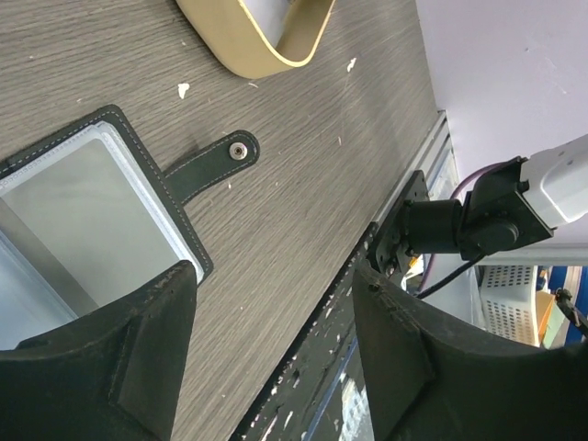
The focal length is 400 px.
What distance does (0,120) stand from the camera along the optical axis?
0.147 m

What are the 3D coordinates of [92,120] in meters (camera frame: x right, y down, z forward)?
(-0.090, -0.045, 0.173)

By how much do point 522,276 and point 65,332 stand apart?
0.889m

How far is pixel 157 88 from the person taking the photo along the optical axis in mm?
208

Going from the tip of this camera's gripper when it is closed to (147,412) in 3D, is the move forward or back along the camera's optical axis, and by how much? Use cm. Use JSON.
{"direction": "back", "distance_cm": 5.8}

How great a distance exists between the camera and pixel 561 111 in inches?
24.27

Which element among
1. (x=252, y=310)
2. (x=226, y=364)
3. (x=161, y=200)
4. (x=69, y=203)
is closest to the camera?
(x=69, y=203)

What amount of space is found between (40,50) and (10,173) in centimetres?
5.5

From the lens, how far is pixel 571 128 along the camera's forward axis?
0.624 meters

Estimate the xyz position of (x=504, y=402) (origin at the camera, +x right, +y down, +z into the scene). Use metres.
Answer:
(0.029, 0.025, 0.054)

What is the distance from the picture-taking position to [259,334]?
0.873ft

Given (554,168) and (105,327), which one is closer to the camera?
(105,327)

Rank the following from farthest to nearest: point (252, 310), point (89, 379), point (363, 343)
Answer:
point (252, 310), point (363, 343), point (89, 379)

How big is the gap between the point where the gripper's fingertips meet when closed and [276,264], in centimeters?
13.6

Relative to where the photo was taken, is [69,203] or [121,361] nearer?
[121,361]

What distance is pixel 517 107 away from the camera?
2.099 feet

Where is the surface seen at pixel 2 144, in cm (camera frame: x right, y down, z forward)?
(-11.2, -2.9, 14.7)

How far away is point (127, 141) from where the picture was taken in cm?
18.6

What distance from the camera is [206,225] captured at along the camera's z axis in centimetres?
23.2

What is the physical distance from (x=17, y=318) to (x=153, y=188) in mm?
81

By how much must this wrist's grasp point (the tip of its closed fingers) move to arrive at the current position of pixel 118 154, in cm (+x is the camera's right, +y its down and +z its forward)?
(-7.1, -4.8, 2.7)

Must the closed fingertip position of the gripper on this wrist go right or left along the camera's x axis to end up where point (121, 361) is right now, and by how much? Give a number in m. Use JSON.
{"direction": "left", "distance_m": 0.026}

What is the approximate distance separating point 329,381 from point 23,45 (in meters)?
0.305

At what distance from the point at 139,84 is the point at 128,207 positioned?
0.218ft

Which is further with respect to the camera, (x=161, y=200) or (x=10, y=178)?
(x=161, y=200)

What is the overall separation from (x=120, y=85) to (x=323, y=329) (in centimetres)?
23.8

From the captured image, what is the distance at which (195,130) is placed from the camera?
8.98 inches
